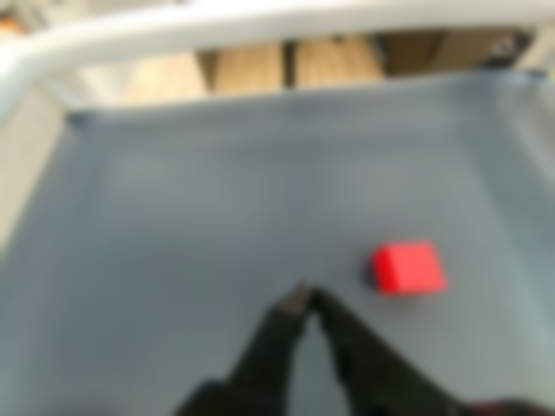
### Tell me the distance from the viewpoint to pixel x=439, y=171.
23.1 centimetres.

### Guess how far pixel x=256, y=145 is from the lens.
27.0 centimetres.

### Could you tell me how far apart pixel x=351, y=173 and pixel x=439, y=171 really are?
9.2 centimetres.

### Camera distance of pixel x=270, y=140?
27.0 centimetres.

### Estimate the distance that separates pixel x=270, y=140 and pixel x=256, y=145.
1.8 centimetres.

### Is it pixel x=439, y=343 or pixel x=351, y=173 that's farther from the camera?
Pixel x=351, y=173.

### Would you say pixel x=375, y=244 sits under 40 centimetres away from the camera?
Yes.

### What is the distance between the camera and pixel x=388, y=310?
18.1 centimetres.

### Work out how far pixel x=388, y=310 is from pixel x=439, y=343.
4.2 centimetres.

